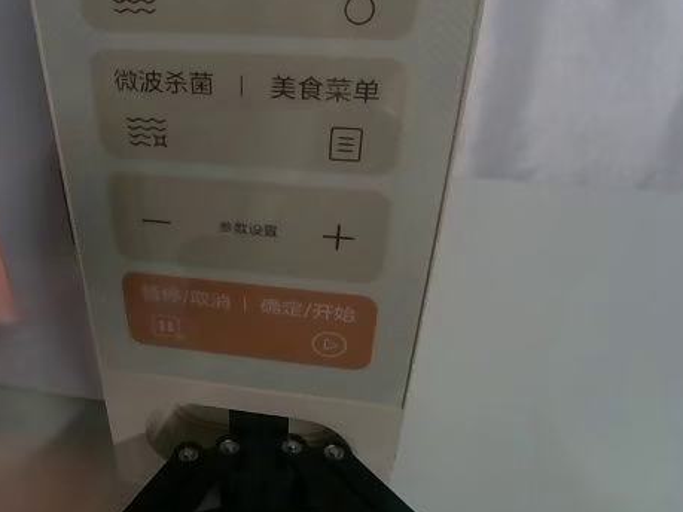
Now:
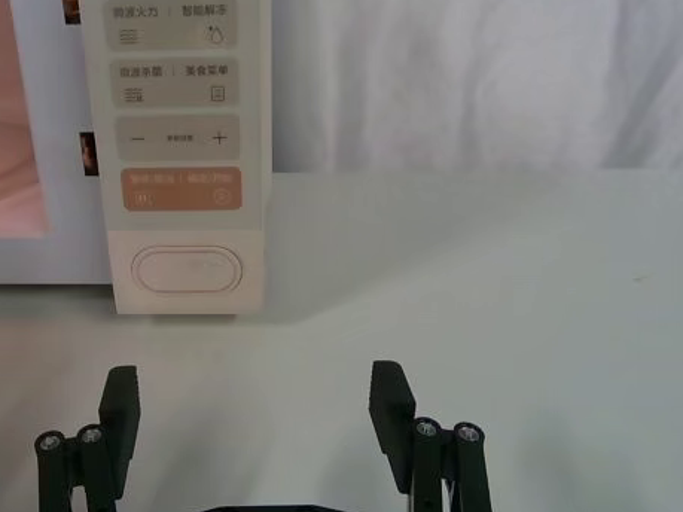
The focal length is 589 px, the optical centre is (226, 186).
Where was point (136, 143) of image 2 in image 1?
[153, 228]
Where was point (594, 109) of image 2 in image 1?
out of view
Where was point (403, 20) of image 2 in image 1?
out of view
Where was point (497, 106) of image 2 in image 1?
out of view
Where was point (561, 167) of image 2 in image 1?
out of view
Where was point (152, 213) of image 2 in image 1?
[185, 353]
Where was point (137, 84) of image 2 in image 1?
[155, 108]
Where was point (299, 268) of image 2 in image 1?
[437, 380]
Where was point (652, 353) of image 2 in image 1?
out of view
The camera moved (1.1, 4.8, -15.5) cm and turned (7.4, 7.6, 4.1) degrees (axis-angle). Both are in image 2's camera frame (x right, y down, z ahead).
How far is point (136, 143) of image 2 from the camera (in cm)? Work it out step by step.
In image 1: (153, 228)
Lens distortion: small
Without the rotation = (153, 228) rotated by (-7.4, -7.6, -4.1) degrees = (76, 316)
Disparity in y = 316 − 143 = 173 px
Pixels from centre = 316 − 186 = 130 px
Depth = (focal length × move down − pixels from centre × move ahead) / disparity = (589 × 4.8 − 130 × (-15.5)) / 173 = (2827.2 − (-2015)) / 173 = 4842.2 / 173 = 28.0 cm
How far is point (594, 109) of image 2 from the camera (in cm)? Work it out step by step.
In image 1: out of view, so can't triangulate
Depth by eye ≈ 58.0 cm
